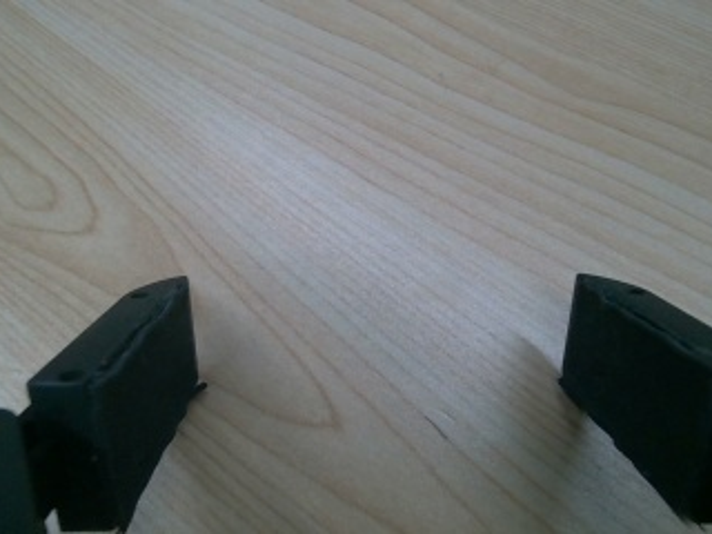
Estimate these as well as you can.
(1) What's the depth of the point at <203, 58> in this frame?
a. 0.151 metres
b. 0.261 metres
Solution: a
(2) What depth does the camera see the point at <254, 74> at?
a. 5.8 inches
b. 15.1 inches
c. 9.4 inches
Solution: a
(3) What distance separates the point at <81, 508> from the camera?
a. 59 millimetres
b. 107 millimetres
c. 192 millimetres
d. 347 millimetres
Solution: a
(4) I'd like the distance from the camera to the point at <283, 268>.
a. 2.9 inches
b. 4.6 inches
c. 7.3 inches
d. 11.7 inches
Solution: b
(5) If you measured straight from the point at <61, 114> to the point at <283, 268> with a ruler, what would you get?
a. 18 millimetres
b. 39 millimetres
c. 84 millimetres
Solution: c
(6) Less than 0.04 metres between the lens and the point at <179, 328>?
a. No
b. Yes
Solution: a
